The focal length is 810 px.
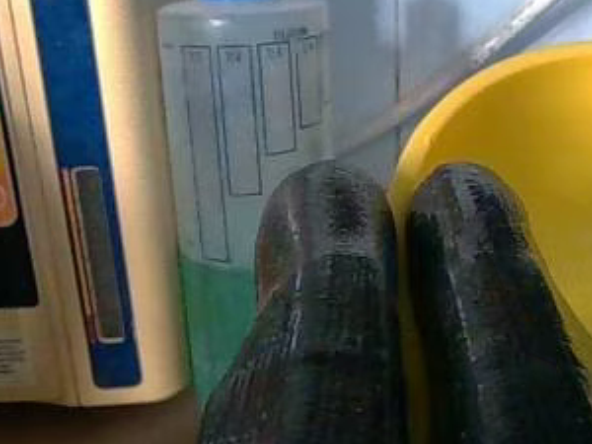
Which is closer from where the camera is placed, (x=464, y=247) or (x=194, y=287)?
(x=464, y=247)

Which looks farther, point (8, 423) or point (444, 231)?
point (8, 423)

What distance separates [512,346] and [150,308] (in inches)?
9.58

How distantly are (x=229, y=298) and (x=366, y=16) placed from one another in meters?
0.213

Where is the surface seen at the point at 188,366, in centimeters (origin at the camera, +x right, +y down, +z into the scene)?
(-4.1, 5.5, 31.3)

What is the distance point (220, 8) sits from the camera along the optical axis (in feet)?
0.854

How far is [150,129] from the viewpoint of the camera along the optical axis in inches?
10.77

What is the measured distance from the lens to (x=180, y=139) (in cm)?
27.2

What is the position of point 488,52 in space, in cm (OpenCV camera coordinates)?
(10.7, -9.5, 43.4)

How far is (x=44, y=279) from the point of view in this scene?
29.2 cm

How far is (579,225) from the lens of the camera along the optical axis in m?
0.162

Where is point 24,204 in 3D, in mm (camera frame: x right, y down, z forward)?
(-93, -7, 282)

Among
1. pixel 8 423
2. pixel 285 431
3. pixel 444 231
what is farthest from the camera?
pixel 8 423

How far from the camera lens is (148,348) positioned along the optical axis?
0.303 metres

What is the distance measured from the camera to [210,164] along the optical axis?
10.65 inches

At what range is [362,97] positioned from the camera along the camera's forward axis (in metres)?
0.449

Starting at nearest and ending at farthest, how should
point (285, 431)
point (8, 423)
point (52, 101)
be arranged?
point (285, 431), point (52, 101), point (8, 423)

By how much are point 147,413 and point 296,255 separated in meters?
0.264

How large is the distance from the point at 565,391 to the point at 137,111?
22.8cm

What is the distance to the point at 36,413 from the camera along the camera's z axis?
328 mm

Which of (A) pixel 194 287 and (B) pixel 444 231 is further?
(A) pixel 194 287
